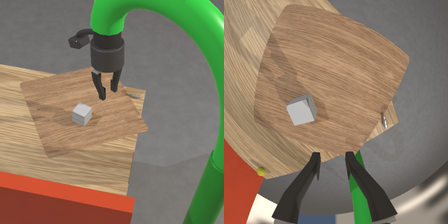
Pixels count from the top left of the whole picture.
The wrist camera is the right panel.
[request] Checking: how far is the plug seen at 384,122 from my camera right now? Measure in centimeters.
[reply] Around 21.3 centimeters
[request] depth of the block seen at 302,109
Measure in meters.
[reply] Around 0.161 meters
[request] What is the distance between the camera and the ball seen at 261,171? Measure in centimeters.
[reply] Around 26.6 centimeters
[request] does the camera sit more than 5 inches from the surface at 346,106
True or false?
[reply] True
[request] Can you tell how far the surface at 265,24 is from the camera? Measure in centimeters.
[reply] Around 12.1 centimeters
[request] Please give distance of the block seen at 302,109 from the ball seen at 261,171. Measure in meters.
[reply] Around 0.339 meters
